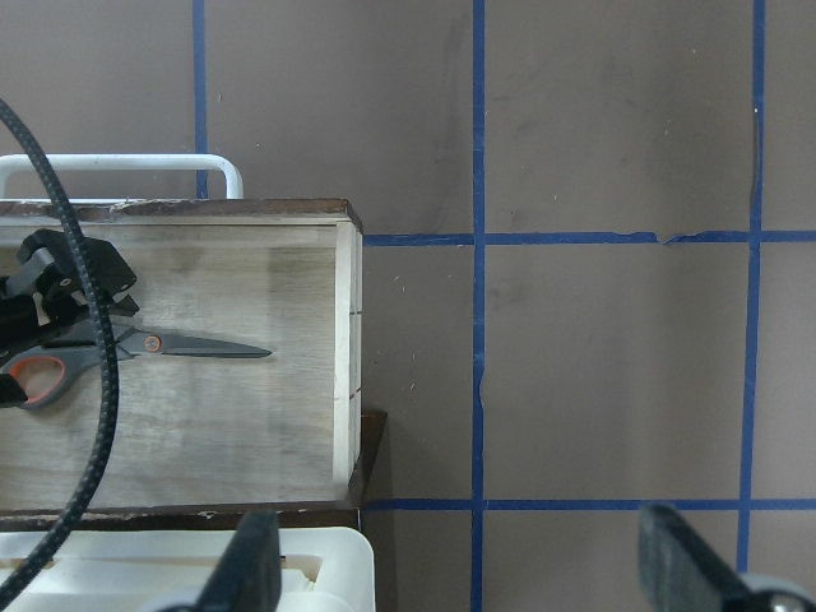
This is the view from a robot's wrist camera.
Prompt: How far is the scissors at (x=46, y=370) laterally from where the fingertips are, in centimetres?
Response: 26.8 to the left

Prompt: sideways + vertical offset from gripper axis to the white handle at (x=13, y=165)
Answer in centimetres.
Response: 27.0 to the left, 12.6 up

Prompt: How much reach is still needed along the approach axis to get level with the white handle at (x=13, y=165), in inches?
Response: 9.1

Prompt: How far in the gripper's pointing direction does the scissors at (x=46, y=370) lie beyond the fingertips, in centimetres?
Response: 24.9

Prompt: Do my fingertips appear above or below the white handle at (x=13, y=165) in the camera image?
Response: below

